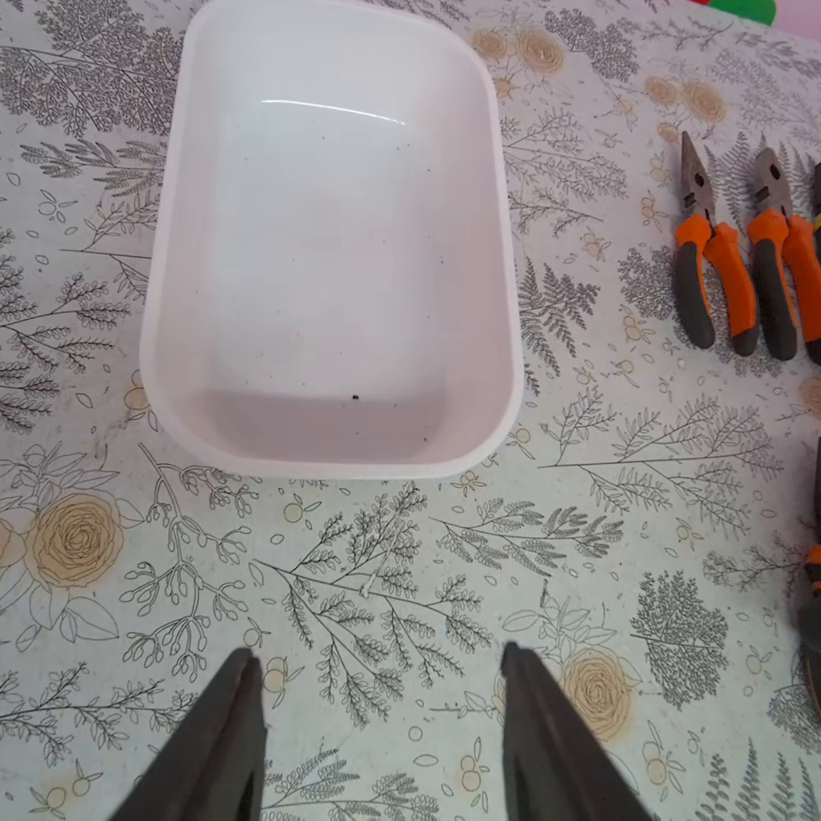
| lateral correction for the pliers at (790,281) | Right. |
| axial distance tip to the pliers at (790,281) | 29 cm. |
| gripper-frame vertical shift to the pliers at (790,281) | 3 cm down. |
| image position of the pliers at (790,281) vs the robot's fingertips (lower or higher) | Higher. |
